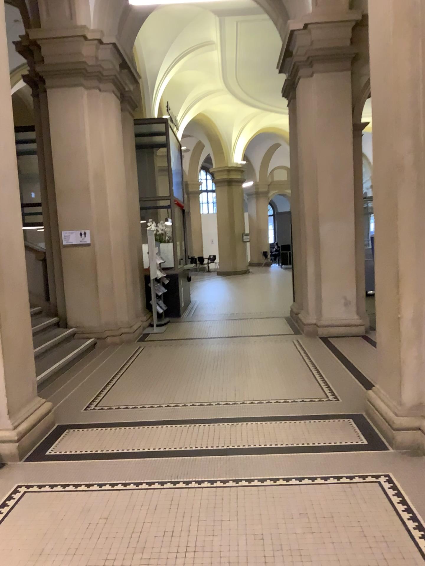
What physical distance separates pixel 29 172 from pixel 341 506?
3530 mm

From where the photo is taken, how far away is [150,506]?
2773mm

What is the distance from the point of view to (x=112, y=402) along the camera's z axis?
453cm

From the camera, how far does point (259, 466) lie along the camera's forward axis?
3.20 m

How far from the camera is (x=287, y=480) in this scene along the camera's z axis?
3000 mm

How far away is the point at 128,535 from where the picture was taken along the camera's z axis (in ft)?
8.22

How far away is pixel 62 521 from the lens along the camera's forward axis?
265cm

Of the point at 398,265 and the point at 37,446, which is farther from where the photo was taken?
the point at 37,446

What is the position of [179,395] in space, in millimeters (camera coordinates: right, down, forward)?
(-335, 1126, 4629)

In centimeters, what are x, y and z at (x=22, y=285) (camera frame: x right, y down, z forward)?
(-156, 3, 385)

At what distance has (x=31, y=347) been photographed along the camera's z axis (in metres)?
3.98

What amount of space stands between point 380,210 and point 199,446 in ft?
7.30

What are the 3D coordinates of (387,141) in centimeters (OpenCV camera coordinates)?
(123, -99, 333)

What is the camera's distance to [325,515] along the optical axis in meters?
2.60

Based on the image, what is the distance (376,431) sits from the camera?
3631 mm

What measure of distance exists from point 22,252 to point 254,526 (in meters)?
2.73

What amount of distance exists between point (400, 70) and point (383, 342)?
77.1 inches

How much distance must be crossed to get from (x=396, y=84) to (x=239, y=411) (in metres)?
2.88

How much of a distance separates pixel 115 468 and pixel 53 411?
1.29 m
